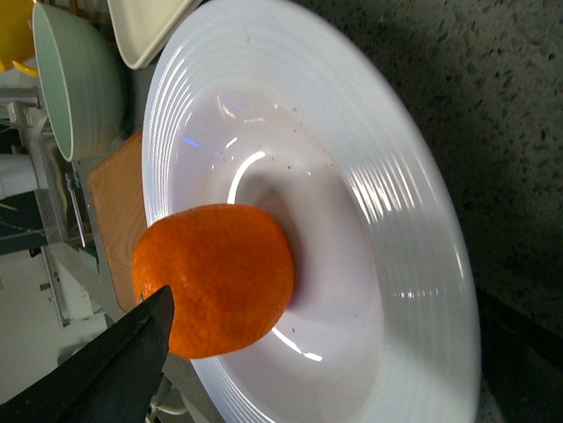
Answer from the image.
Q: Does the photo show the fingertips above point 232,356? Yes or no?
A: yes
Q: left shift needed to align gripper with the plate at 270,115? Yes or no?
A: yes
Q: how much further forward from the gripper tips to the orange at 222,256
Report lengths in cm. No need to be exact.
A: 4 cm
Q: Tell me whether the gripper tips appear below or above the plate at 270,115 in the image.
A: below
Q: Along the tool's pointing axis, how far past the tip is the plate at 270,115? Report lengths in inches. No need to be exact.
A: 3 in
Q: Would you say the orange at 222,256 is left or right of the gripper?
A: left
